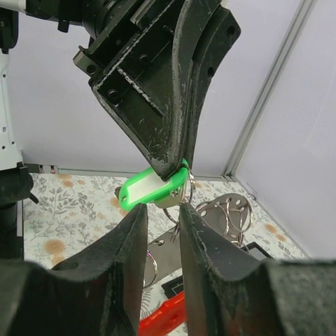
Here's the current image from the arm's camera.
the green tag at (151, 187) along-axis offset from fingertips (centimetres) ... 2.0
